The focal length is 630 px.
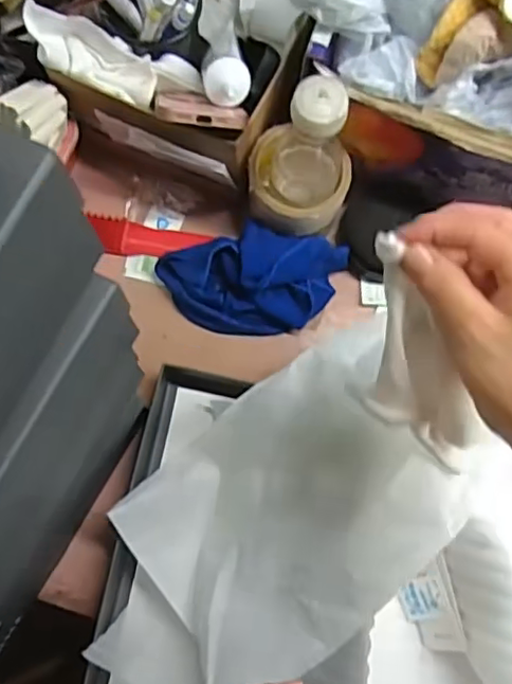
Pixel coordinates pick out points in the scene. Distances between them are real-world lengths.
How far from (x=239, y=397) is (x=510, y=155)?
0.292 m

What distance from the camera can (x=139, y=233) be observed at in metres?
0.631

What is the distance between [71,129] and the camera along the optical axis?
60.0 centimetres

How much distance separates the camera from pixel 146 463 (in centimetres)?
57.7

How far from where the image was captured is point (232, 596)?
0.499 m

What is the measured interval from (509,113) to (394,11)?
0.122 m

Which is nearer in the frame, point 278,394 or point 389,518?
point 389,518

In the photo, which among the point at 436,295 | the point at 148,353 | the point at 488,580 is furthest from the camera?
the point at 148,353

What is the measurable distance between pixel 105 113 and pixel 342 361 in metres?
0.302

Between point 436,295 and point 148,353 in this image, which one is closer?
point 436,295

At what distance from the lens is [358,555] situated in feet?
1.492

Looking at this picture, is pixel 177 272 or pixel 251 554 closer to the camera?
pixel 251 554

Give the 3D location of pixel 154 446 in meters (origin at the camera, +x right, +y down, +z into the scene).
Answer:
(-0.094, 0.097, 0.581)

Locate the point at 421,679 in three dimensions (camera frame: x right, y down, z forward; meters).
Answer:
(0.142, 0.290, 0.535)

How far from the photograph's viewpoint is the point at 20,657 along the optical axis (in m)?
1.132

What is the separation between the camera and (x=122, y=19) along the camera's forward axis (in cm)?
58.5

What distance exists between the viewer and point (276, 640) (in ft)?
1.556

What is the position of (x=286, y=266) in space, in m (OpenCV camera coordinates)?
(0.027, -0.067, 0.570)

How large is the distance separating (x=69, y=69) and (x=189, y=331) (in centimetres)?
25.3

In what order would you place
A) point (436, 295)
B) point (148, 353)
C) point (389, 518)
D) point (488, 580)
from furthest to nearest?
point (148, 353) > point (488, 580) > point (389, 518) > point (436, 295)

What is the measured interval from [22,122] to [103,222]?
11.2 centimetres

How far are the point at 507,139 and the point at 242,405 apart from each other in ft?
0.988

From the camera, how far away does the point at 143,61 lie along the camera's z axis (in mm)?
559
